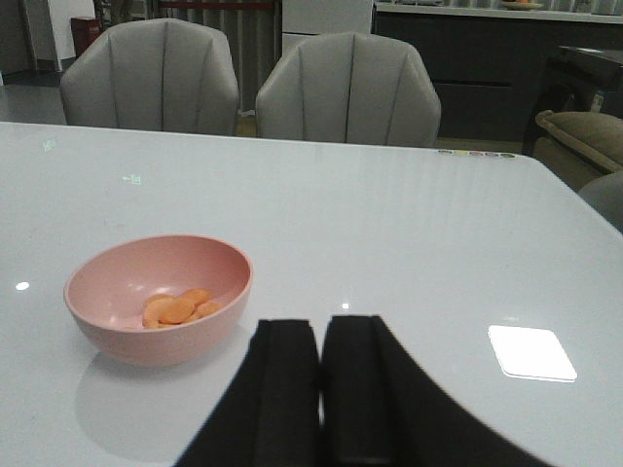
**Camera distance of the bowl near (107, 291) in centimetres? Digits only.**
36.9

**which way to nudge the arm for the bowl, left or right**
left

